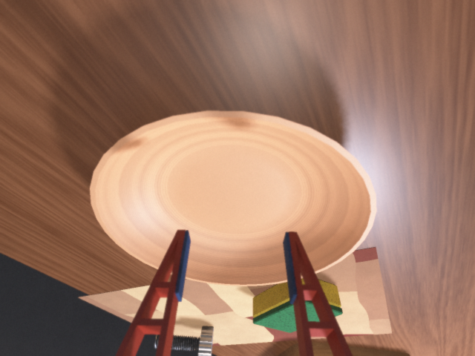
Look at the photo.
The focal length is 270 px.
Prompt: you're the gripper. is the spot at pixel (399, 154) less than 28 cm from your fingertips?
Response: yep

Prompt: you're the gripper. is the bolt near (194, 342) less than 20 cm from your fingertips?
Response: nope

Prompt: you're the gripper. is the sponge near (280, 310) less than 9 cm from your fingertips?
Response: nope

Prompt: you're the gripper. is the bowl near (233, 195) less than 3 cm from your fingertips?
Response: nope

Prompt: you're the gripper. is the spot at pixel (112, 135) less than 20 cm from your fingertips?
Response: yep

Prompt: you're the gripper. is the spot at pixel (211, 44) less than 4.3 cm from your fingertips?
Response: nope

